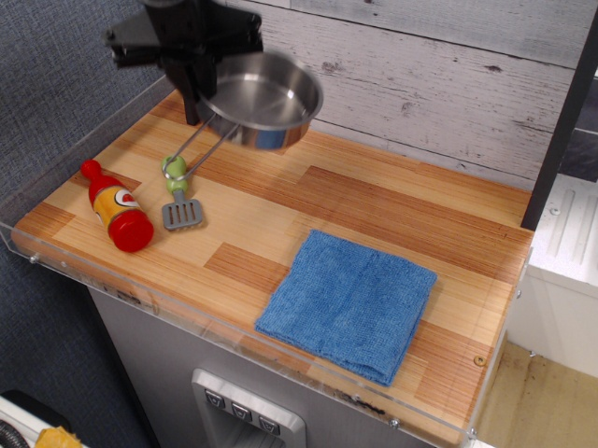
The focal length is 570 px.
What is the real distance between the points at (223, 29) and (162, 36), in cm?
3.9
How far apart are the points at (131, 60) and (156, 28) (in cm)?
4.5
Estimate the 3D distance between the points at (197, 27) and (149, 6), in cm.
3.8
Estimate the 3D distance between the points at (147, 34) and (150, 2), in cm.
5.0
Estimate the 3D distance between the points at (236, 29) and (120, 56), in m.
0.085
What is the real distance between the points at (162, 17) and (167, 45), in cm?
2.6
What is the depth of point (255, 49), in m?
0.389
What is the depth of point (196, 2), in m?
0.347
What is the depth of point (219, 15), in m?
0.370
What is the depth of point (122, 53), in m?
0.382
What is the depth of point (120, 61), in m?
0.386
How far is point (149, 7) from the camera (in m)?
0.322
